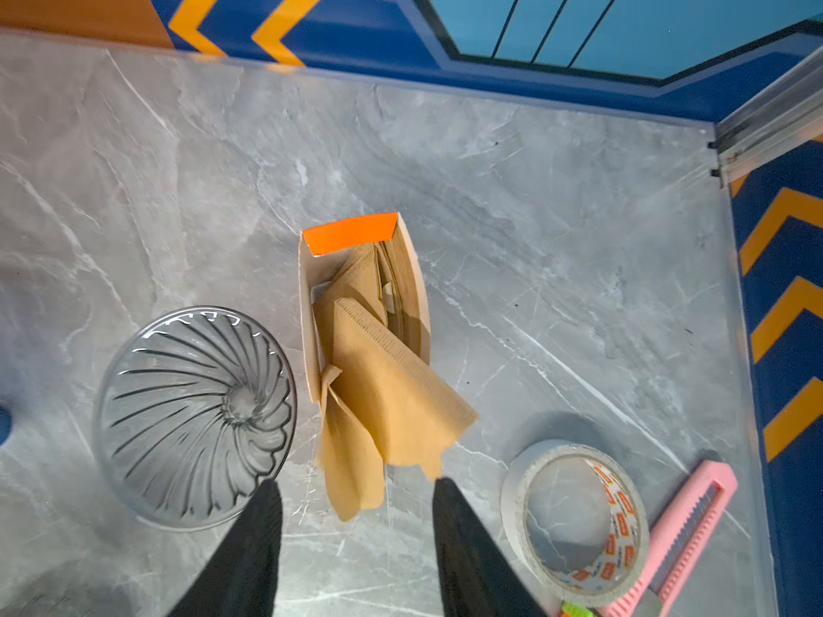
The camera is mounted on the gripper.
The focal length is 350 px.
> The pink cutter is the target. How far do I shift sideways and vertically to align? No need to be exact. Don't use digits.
Right: twenty-three centimetres, then down: sixteen centimetres.
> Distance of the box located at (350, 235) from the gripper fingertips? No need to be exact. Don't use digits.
Twelve centimetres.
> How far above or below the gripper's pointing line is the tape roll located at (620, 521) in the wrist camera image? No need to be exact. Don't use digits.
Down: sixteen centimetres.
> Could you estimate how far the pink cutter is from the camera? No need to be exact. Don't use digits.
Twenty-five centimetres.
